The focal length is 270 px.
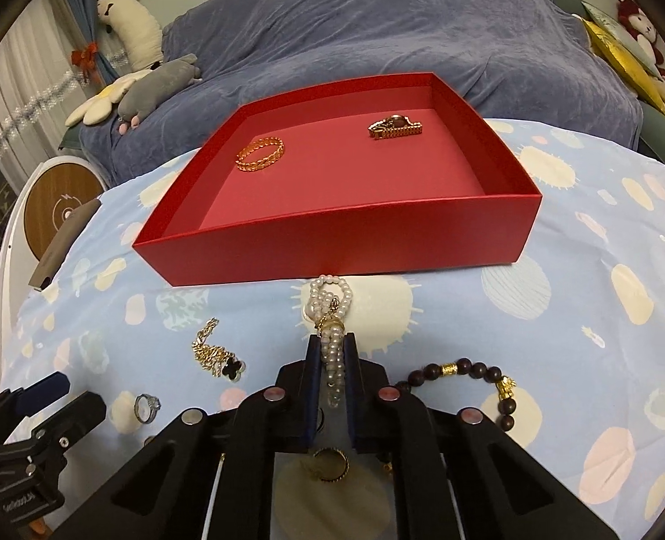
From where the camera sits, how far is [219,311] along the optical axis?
0.159m

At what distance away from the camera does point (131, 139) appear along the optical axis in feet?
2.463

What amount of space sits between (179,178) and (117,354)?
0.505 feet

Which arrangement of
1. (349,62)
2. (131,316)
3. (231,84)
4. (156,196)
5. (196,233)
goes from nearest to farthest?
(196,233)
(131,316)
(156,196)
(349,62)
(231,84)

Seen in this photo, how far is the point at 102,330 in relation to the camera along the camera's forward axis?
170mm

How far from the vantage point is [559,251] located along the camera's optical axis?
131mm

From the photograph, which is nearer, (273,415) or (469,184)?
(273,415)

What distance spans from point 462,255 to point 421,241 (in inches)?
1.04

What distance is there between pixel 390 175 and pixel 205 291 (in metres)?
0.163

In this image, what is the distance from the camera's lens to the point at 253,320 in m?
0.150

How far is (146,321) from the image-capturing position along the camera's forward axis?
167 mm

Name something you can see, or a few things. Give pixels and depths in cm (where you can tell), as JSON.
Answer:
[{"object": "gold ring", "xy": [328, 465]}, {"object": "black clover", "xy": [218, 355], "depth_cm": 14.1}, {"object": "blue-covered sofa", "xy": [375, 43], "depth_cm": 61.2}, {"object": "gold watch", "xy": [393, 127], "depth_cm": 23.1}, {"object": "pearl bracelet", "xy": [331, 306]}, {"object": "dark bead bracelet", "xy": [473, 371]}]

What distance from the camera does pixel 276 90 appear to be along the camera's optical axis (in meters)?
0.612

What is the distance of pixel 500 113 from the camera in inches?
20.69

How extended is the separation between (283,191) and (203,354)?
5.68 inches

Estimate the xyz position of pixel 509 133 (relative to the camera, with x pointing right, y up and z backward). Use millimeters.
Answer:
(196, 152, -224)

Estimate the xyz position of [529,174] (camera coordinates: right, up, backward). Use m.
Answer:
(0.172, 0.084, -0.178)

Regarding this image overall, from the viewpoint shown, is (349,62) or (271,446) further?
(349,62)
